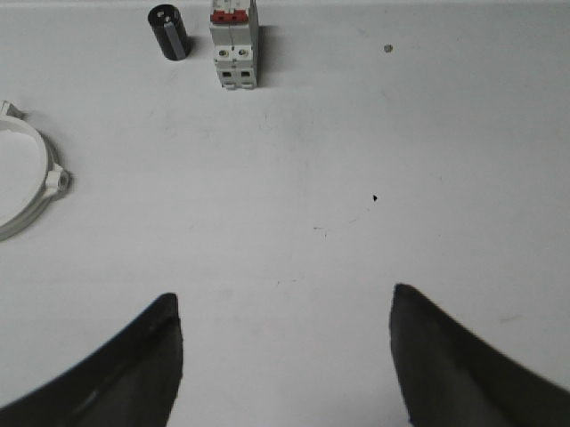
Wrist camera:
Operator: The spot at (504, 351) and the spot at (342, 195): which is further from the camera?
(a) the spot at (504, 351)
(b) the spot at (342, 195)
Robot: b
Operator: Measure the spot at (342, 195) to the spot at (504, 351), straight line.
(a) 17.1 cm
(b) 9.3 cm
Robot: a
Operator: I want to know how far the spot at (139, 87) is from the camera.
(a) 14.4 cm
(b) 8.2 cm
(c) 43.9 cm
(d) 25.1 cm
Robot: c
